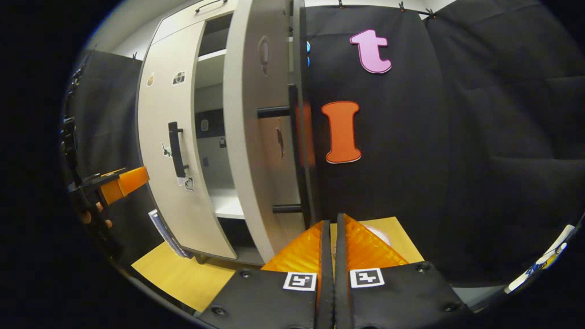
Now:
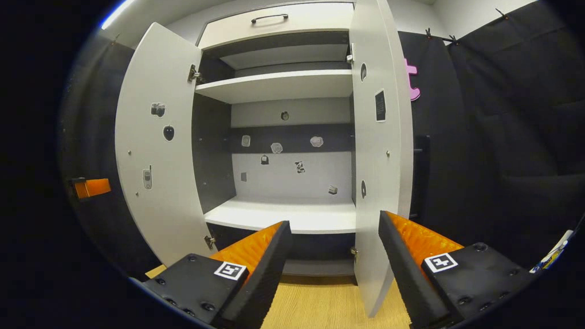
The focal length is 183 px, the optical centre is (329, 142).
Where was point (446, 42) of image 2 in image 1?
[423, 15]
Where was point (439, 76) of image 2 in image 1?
[413, 48]
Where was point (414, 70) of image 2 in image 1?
[384, 42]
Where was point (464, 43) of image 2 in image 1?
[441, 15]
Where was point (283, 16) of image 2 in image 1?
[223, 1]
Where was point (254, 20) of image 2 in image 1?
[198, 9]
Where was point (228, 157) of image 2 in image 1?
hidden
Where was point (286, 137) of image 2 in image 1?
hidden
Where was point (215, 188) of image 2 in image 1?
hidden
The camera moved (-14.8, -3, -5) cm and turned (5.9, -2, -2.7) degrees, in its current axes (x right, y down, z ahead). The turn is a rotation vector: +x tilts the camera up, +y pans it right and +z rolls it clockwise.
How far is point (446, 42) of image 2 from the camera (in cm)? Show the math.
Same point in image 1: (423, 15)
Lens distortion: too large to triangulate
Depth by eye ≈ 94.3 cm
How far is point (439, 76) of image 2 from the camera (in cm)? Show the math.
Same point in image 1: (413, 48)
Lens distortion: too large to triangulate
Depth by eye ≈ 90.8 cm
